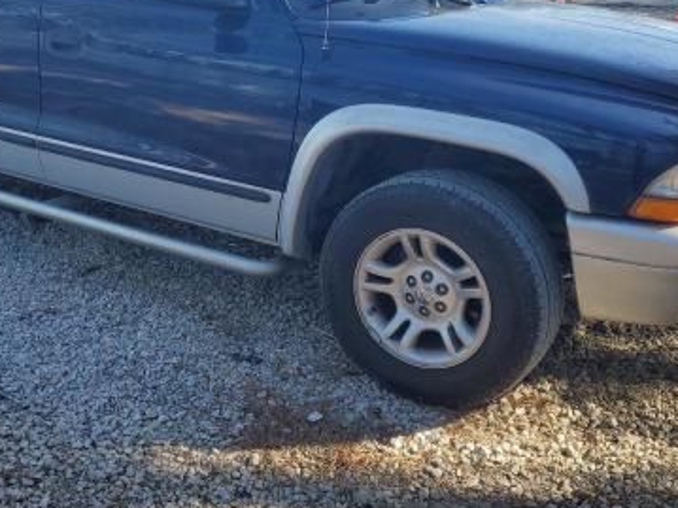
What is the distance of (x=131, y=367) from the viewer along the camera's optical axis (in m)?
3.75

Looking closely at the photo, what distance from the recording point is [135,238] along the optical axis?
4065 mm

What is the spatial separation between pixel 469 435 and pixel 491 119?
1.10m

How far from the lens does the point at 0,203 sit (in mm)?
4494

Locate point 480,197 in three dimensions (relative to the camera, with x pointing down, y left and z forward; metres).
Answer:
(-0.19, -0.48, 3.34)

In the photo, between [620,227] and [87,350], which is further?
[87,350]

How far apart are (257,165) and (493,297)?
1.03 m

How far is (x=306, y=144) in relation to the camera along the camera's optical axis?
3.56 metres

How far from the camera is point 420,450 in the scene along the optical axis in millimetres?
3366

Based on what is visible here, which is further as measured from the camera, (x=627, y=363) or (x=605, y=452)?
(x=627, y=363)

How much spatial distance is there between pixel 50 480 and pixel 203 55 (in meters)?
1.69

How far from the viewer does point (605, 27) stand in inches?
153

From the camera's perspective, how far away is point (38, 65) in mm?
4157

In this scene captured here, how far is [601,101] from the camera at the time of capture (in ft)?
10.4

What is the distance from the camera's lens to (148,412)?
344 centimetres

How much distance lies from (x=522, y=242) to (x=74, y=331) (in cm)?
188

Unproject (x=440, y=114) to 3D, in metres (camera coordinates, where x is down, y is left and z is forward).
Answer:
(-0.48, -0.35, 3.35)

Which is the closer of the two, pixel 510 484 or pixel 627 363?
pixel 510 484

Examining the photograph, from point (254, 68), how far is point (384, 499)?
163 cm

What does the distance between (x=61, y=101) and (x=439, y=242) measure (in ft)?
6.01

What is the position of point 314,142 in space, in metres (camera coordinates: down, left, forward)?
(-0.41, 0.09, 3.54)
